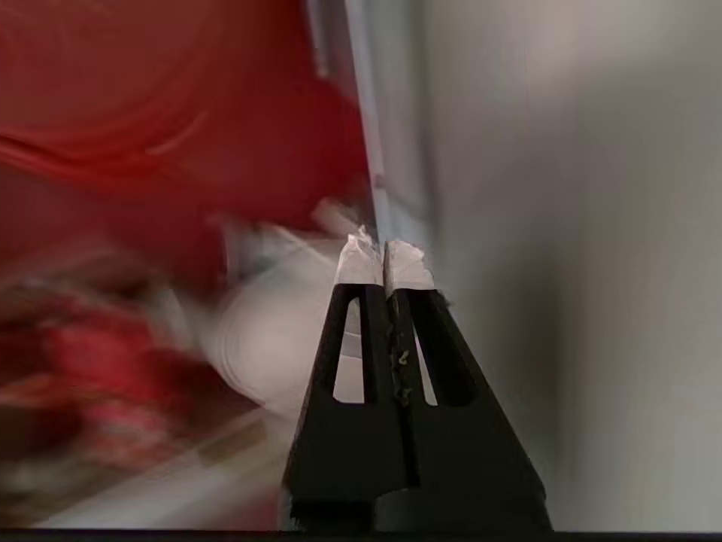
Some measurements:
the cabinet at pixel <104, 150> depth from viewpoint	0.541m
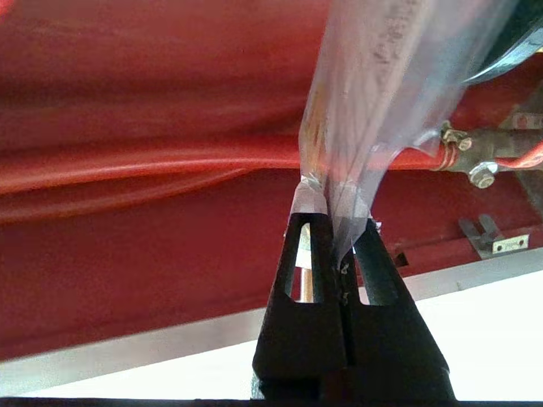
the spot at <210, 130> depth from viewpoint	0.282m
